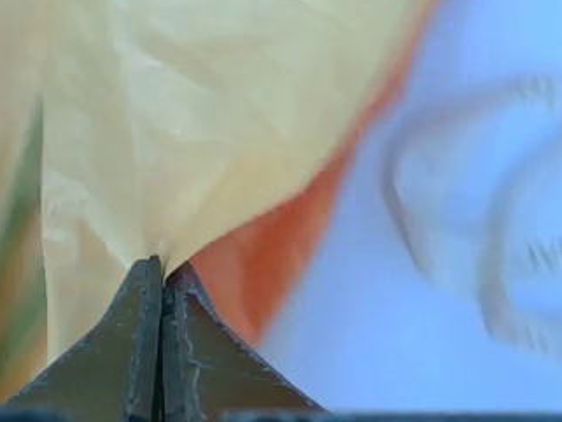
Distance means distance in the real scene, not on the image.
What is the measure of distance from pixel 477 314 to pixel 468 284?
0.01 meters

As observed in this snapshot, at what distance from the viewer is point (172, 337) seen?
0.332 feet

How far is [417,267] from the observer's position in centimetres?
30.0

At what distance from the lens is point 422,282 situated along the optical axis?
299 millimetres

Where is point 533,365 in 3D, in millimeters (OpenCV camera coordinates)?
(92, 57, 299)

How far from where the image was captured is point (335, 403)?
279mm

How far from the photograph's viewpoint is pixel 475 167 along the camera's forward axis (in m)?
0.32

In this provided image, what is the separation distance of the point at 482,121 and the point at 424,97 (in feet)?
0.08

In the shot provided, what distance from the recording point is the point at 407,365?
0.946 feet

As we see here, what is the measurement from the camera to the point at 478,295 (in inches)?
11.93

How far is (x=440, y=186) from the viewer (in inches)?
12.30

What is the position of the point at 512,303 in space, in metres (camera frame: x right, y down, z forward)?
(0.086, 0.035, 0.305)

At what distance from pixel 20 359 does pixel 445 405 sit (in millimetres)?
154

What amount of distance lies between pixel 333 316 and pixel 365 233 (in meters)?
0.04

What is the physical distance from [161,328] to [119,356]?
1.3cm

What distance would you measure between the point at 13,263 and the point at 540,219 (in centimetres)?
20.6

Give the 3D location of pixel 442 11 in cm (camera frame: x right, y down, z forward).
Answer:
(6.8, -8.7, 33.9)

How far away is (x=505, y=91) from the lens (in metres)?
0.33
